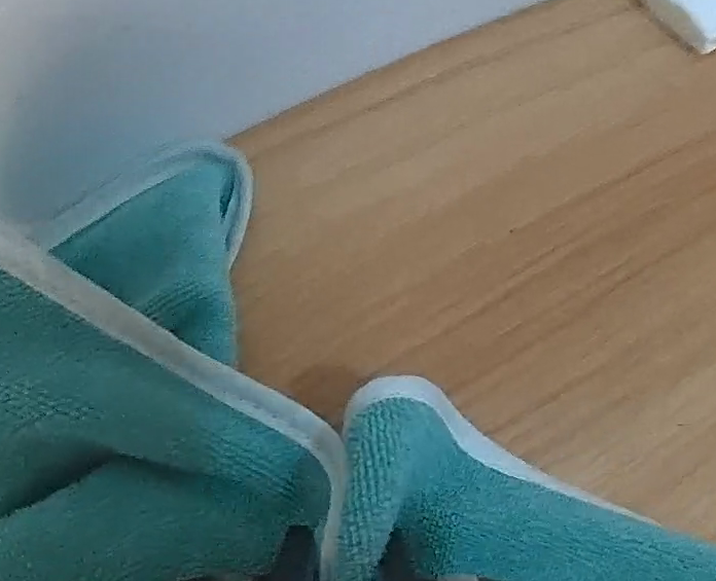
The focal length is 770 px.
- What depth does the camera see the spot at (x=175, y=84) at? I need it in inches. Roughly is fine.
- It's 9in away.
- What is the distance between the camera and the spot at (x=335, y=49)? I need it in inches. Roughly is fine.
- 9in from the camera.
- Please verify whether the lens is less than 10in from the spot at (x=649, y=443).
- yep
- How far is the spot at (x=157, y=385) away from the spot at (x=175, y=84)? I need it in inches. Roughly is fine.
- Looks like 4in.
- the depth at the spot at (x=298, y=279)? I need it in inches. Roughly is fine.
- 8in.
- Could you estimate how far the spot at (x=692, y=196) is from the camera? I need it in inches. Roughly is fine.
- That's 9in.
